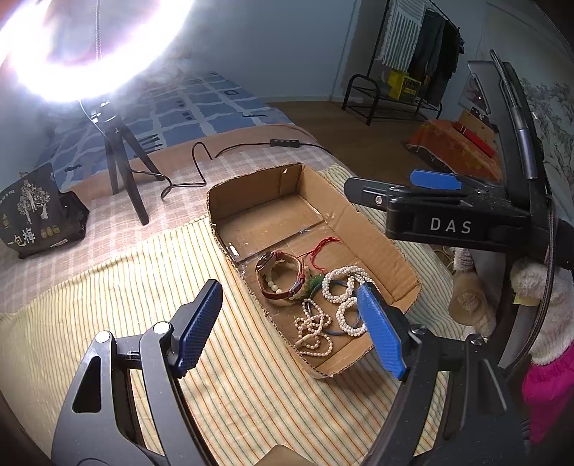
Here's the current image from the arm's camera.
Kindly provide the distance between the spot at pixel (406, 352) and the spot at pixel (462, 160). Answer in m. Answer: about 1.609 metres
Tell me the distance from the viewpoint to the spot at pixel (336, 93). Answer in m. Answer: about 1.897 metres
At what distance from the camera does the spot at pixel (201, 183) appear? Answer in m. Answer: about 0.376 metres
How much more depth does the spot at pixel (462, 160) have than the spot at pixel (406, 352)? Answer in m. Answer: about 1.032 metres
From this vantage point, how far off is the spot at pixel (222, 150)? Answer in m. Answer: about 0.456 metres
The spot at pixel (316, 61) is less than 3 metres from camera, true? Return a boolean. Answer: true
I'd like the distance from the camera to the spot at pixel (340, 311). Answer in m. Answer: about 0.245 metres
